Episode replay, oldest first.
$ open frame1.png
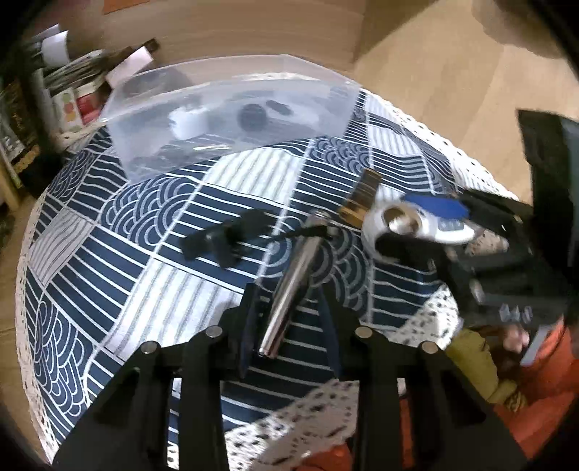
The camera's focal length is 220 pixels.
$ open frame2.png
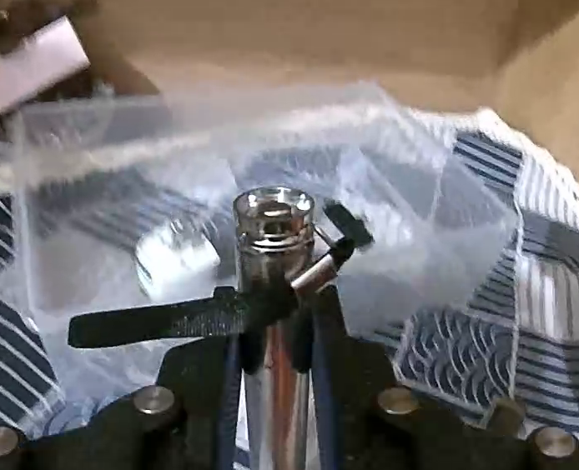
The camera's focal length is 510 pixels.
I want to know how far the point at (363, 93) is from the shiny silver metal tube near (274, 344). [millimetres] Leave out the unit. 284
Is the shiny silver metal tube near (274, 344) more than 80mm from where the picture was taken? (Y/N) Y
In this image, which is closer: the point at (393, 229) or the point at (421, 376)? point at (421, 376)
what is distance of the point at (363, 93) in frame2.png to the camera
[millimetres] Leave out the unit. 359
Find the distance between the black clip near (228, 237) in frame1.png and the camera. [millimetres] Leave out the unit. 131
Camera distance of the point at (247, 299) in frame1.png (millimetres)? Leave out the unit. 94
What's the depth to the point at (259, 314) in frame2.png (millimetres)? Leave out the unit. 107
